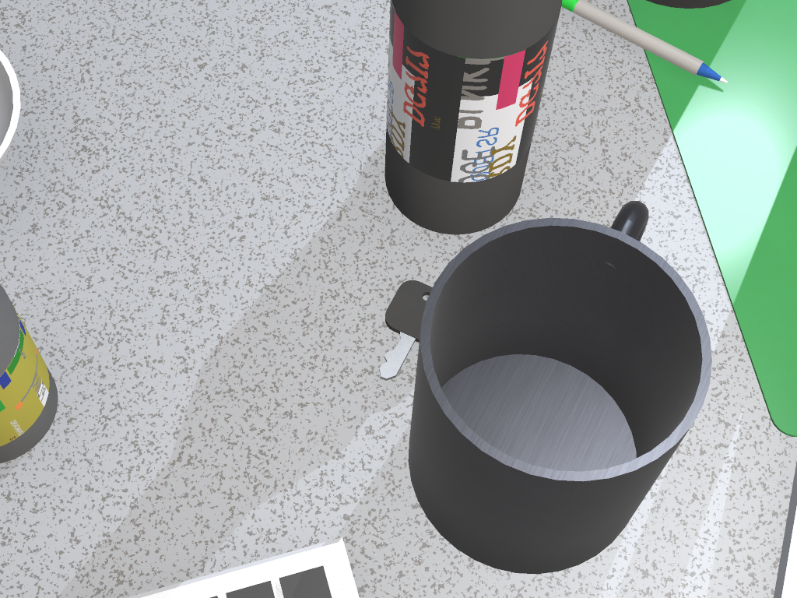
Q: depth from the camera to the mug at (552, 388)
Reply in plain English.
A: The mug at (552, 388) lies at roughly 46.8 cm from the camera.
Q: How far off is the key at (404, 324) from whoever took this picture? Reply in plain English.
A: Along the camera's viewing axis, the key at (404, 324) is 48.1 cm out.
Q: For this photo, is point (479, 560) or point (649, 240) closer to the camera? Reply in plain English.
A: Depth-wise, of point (479, 560) and point (649, 240), the nearer is point (479, 560).
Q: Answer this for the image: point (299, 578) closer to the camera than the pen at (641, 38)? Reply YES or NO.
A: YES
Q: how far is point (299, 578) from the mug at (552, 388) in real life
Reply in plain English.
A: The vector from the mug at (552, 388) to point (299, 578) has a length of 12.5 cm.
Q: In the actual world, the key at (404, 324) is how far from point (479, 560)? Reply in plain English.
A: The Euclidean distance from the key at (404, 324) to point (479, 560) measures 10.0 cm.
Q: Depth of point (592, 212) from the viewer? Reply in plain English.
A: The image puts point (592, 212) at a depth of 51.2 cm.
